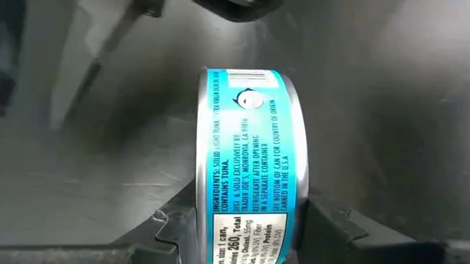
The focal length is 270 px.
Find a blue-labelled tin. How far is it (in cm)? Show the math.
Position in the image: (252, 154)
Endpoints: (196, 170), (307, 170)
Size in pixels = 307 − 196 = 111 px
Physical size ≈ 3.5 cm
Depth = focal length × physical size ÷ size in pixels = 270 × 3.5 ÷ 111 = 8.5 cm
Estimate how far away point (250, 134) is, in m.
0.083
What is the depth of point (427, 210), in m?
0.173
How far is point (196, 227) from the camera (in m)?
0.078
